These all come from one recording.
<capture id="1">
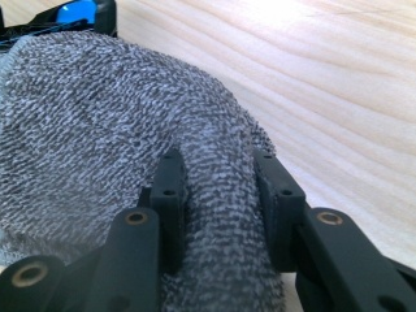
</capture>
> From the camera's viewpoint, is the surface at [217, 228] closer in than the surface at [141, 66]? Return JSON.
{"value": true}
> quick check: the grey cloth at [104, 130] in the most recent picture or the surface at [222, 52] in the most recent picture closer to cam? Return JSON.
{"value": "grey cloth at [104, 130] in the most recent picture"}
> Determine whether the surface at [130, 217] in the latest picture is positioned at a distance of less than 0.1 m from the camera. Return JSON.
{"value": true}
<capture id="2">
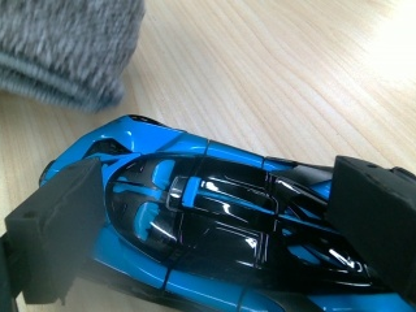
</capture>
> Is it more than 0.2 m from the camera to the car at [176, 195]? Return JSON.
{"value": false}
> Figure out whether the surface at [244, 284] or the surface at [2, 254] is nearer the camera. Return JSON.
{"value": "surface at [2, 254]"}
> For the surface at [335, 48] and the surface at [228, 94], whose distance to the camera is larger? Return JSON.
{"value": "surface at [335, 48]"}
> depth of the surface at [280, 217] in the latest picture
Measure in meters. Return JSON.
{"value_m": 0.097}
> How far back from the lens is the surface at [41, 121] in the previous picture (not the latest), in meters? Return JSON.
{"value_m": 0.091}
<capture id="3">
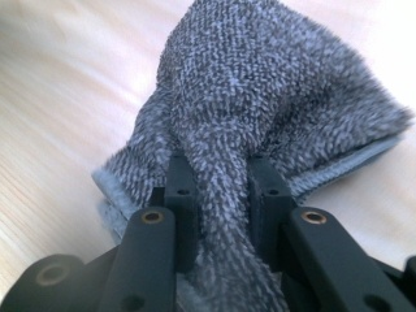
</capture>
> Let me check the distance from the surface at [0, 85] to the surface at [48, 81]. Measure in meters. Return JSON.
{"value_m": 0.027}
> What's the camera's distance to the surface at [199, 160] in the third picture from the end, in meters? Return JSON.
{"value_m": 0.083}
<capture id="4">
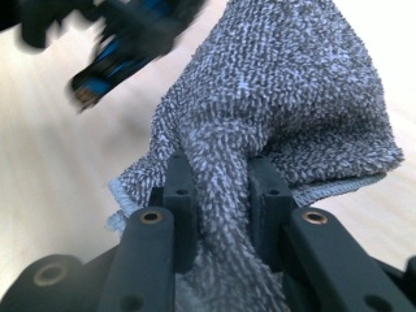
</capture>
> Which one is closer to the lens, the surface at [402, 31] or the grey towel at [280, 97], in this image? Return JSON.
{"value": "grey towel at [280, 97]"}
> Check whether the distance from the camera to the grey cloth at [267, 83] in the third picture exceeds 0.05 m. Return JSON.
{"value": true}
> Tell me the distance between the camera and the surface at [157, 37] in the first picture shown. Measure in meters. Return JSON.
{"value_m": 0.177}
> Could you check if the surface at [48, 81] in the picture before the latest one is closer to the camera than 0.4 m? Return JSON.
{"value": true}
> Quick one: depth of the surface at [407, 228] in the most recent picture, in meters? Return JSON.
{"value_m": 0.205}
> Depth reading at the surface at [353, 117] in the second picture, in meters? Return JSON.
{"value_m": 0.173}
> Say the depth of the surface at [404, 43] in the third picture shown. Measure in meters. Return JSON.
{"value_m": 0.159}
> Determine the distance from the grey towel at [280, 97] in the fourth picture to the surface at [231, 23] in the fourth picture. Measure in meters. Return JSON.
{"value_m": 0.034}
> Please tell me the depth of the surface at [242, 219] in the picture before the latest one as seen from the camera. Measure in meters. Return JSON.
{"value_m": 0.079}
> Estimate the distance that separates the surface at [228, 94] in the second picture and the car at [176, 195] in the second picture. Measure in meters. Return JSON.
{"value_m": 0.093}
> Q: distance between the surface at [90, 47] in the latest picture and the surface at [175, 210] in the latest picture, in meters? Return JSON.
{"value_m": 0.396}
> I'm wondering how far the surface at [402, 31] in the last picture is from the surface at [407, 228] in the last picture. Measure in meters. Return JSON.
{"value_m": 0.250}
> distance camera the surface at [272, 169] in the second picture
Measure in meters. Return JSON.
{"value_m": 0.114}
